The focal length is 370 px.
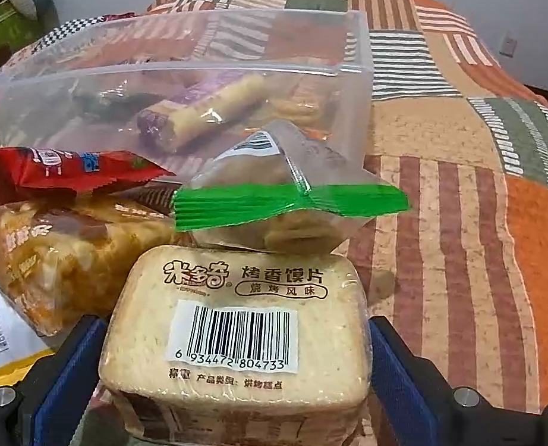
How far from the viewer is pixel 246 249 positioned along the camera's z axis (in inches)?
4.46

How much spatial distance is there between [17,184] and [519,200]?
0.251m

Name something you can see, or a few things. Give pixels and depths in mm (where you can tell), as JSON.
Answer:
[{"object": "clear bin", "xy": [339, 101]}, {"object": "bed quilt", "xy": [541, 280], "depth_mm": 148}, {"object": "bread-slice pack", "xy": [238, 345], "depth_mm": 89}]

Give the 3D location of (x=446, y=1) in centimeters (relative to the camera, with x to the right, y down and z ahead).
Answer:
(76.0, -92.6, 122.9)

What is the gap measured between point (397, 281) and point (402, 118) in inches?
5.76

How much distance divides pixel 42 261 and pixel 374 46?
0.500 m

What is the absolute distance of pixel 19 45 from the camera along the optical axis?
47.32 inches

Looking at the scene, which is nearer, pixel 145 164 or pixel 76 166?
pixel 76 166

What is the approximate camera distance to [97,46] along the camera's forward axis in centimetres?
28.8

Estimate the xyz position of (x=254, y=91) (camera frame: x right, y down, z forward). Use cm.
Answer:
(-0.7, -5.6, 15.1)

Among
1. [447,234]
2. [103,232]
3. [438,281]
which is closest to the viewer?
[103,232]

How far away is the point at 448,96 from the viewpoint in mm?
285

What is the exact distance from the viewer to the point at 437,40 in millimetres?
463

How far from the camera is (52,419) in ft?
0.202

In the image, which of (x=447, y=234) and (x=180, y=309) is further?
(x=447, y=234)

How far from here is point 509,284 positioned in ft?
0.482

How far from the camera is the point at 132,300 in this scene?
0.319 feet

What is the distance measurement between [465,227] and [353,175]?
0.097 m
